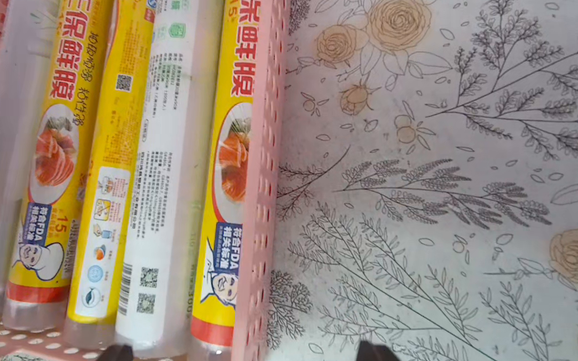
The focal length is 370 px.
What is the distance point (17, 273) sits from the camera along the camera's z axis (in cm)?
23.8

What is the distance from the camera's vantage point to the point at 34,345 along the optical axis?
229mm

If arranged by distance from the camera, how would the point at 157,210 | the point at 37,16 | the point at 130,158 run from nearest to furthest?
the point at 157,210 < the point at 130,158 < the point at 37,16

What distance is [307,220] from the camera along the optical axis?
0.246 meters

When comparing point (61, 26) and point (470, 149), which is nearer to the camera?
point (470, 149)

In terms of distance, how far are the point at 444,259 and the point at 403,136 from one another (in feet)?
0.234

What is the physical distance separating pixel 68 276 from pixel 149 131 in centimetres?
12.1

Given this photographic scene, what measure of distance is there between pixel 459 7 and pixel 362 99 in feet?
0.264

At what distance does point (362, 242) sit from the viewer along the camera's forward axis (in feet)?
0.783

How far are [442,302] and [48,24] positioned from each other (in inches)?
13.09

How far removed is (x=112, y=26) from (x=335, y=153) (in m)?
0.181

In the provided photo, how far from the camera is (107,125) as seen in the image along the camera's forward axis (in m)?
0.241

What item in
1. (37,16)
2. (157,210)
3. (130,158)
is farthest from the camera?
(37,16)

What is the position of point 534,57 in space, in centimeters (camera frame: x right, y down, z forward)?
(14.2, -6.8, 23.7)

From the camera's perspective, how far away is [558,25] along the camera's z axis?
0.237m

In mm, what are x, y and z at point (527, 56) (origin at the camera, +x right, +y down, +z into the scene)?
(139, -69, 238)

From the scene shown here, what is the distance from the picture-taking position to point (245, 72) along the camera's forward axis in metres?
0.224

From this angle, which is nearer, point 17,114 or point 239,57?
point 239,57

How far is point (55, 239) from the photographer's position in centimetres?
24.6

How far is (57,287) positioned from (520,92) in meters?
0.320

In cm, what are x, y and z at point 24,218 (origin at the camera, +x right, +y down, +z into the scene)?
(-18.9, 2.5, 24.4)

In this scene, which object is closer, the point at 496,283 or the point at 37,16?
the point at 496,283

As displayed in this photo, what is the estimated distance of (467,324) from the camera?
22.4 cm
